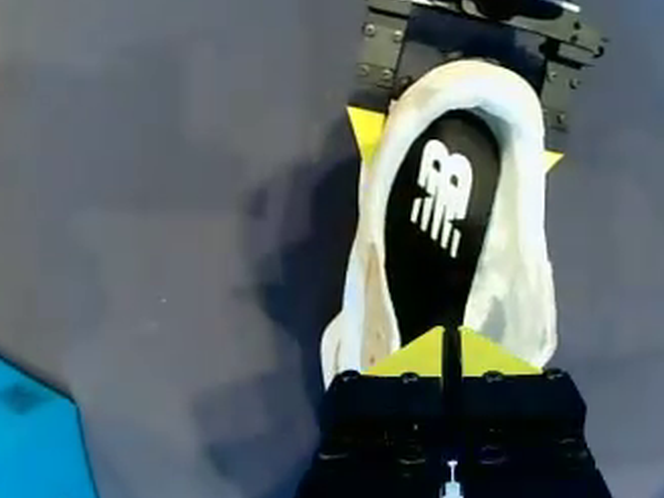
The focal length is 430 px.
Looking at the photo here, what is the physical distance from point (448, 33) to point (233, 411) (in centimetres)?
30.8

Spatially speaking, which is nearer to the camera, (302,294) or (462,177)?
(462,177)

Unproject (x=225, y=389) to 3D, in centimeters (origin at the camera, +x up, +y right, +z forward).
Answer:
(-10.2, -8.1, 29.4)

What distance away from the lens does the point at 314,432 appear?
0.958 feet

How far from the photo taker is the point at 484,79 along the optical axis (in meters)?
0.143

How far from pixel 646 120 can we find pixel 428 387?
0.966ft

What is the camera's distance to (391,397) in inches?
3.34

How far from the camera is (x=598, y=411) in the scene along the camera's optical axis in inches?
10.77

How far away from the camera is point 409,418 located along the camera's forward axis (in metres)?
0.080

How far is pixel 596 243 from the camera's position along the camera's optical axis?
261mm

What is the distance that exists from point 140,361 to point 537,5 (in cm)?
34.5

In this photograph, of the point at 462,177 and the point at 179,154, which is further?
the point at 179,154

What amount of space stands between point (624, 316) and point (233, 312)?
28.1cm

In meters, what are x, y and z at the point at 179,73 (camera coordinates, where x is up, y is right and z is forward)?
(0.115, -0.116, 0.275)

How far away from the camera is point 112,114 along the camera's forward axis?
0.283 m

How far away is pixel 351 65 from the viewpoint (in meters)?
0.264

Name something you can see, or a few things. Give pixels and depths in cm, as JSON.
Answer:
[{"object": "insole", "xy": [442, 207], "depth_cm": 22.4}]

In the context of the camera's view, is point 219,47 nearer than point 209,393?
Yes
